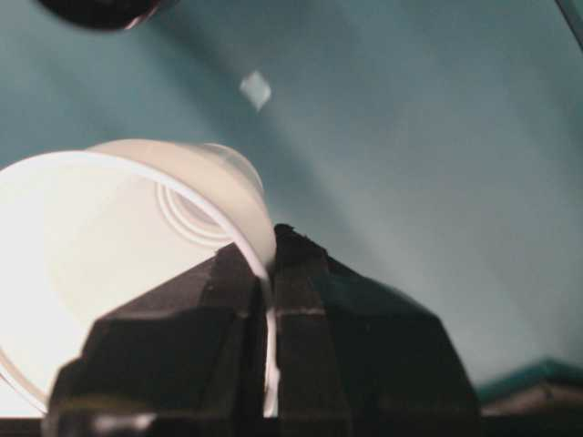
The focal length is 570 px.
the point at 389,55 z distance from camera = 30.7cm
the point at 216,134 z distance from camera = 33.8cm
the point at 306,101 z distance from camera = 32.3cm
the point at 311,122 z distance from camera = 32.9cm
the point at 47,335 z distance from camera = 14.0cm
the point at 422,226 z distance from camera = 35.7cm
